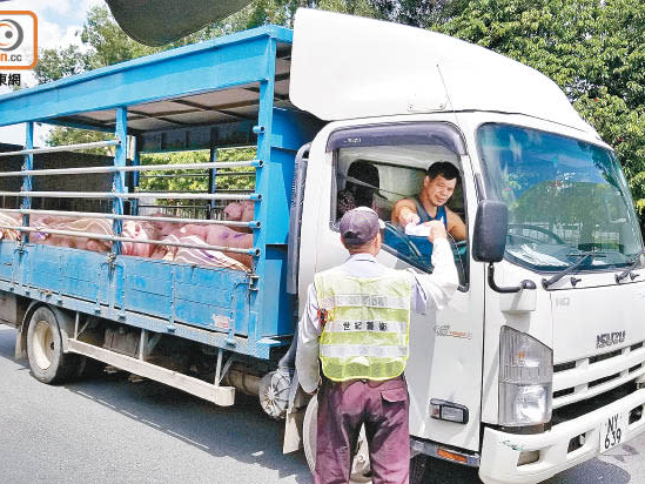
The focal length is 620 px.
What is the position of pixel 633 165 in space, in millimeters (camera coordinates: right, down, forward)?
(5168, -1278, 10380)

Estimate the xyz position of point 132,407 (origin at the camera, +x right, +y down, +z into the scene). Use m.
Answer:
(-1.73, 1.50, 5.65)

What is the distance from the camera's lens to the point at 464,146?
3327 millimetres

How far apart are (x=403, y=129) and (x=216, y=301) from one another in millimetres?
1734

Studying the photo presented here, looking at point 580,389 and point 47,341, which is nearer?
point 580,389

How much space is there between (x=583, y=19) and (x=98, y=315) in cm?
1000

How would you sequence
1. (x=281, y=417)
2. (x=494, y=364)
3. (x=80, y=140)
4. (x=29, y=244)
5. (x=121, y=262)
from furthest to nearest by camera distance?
(x=80, y=140), (x=29, y=244), (x=121, y=262), (x=281, y=417), (x=494, y=364)

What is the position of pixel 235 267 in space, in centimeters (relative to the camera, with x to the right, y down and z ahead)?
(-61, 18, 435)

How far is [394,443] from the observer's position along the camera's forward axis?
2.85 meters

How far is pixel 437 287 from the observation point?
309 cm

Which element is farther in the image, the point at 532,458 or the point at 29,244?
the point at 29,244

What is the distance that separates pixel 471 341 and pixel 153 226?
338 cm

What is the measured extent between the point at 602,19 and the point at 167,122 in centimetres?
795

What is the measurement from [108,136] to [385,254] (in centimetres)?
703

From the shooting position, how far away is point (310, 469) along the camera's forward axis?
392cm

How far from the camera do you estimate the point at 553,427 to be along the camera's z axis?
126 inches

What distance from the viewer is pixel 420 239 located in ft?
11.4

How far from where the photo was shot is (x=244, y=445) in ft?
15.5

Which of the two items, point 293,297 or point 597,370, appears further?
point 293,297

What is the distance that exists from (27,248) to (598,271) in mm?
5373

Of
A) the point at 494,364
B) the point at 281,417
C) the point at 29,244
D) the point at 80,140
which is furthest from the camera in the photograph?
the point at 80,140

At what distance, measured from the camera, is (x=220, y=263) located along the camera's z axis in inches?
173

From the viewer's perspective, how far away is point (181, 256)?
15.5ft
